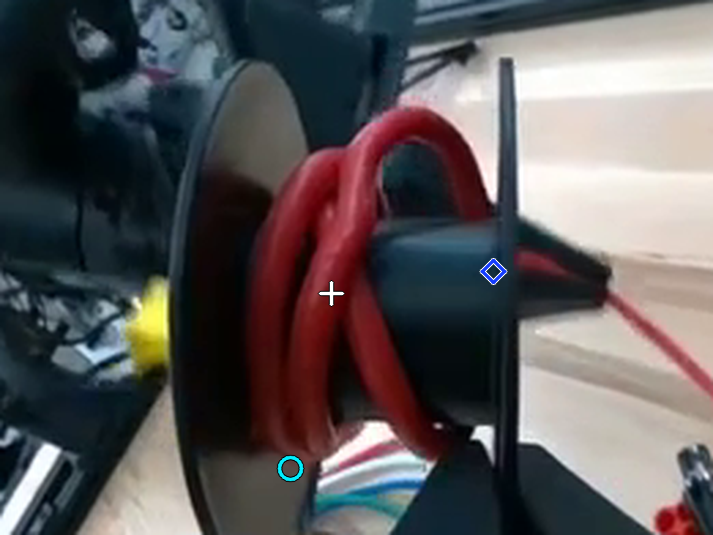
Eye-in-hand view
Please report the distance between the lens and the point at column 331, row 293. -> Around 11.3 centimetres
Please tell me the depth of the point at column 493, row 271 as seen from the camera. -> Around 11.1 centimetres
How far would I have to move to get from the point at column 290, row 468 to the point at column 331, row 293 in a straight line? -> Around 3.0 centimetres
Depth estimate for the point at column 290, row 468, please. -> Around 12.8 centimetres
